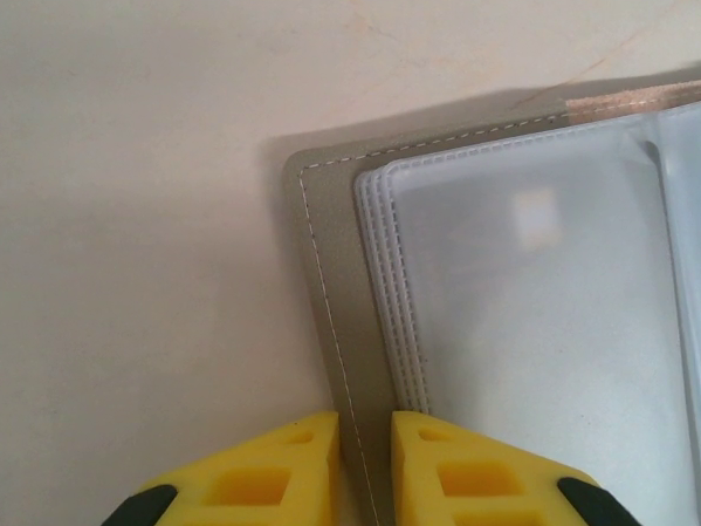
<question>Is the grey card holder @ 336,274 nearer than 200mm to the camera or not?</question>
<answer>Yes</answer>
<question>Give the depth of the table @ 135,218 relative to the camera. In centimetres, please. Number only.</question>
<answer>8.7</answer>
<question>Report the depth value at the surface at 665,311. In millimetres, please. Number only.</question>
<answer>102</answer>
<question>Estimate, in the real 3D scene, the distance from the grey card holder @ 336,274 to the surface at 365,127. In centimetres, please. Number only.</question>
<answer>3.1</answer>
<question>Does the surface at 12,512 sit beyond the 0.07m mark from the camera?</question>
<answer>Yes</answer>
